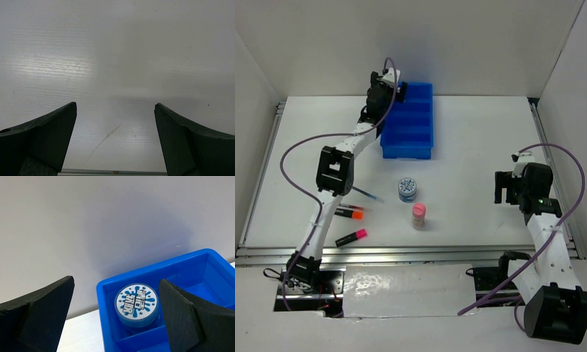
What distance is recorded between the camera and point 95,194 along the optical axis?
17.5 centimetres

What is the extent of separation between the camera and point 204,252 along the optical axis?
245mm

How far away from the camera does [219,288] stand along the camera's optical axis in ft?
0.794

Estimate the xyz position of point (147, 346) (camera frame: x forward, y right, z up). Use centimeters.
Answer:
(22.9, 4.4, -12.2)

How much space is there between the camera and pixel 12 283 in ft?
0.752

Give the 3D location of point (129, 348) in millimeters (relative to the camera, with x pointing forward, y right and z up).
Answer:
(218, 16, -118)

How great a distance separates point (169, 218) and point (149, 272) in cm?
8.6

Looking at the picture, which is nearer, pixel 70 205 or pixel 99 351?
pixel 70 205

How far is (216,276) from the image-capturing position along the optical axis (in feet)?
0.791

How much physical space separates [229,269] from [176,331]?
0.551 ft

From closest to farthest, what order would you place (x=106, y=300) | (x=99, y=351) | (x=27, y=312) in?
(x=27, y=312)
(x=106, y=300)
(x=99, y=351)

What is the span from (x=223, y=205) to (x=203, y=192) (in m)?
0.049

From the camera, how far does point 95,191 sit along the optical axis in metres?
0.174

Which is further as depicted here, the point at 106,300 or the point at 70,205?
the point at 106,300

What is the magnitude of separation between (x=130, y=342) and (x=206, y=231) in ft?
0.688

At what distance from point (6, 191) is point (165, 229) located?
19.5 centimetres

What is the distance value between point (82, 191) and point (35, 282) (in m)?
0.152

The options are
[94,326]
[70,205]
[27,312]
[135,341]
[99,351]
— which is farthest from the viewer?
[94,326]

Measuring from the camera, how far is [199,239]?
10.42 inches

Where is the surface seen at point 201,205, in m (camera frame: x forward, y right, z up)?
(0.218, 0.119, 0.083)

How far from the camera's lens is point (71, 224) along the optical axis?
7.57 inches

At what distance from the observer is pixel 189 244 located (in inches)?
10.47

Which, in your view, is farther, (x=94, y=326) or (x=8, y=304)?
(x=94, y=326)
